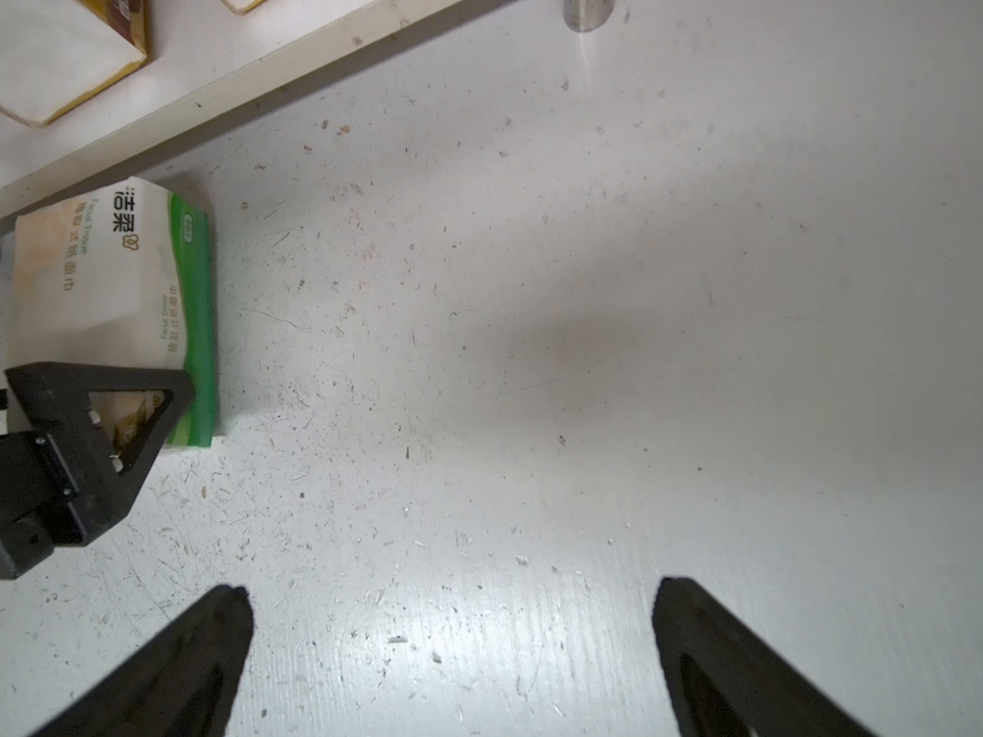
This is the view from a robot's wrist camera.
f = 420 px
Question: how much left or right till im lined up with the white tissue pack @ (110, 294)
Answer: Left 17cm.

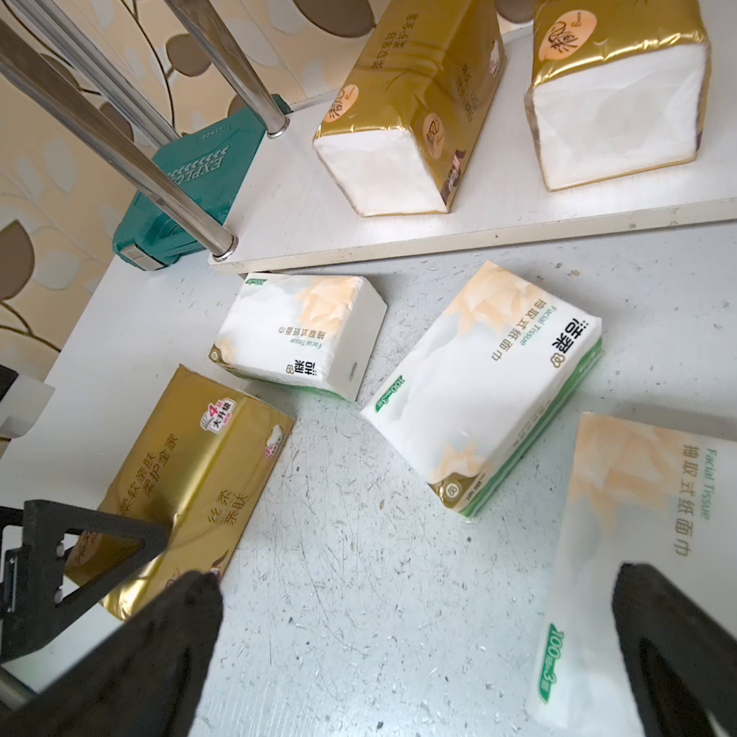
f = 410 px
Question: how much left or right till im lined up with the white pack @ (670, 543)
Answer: Right 12cm.

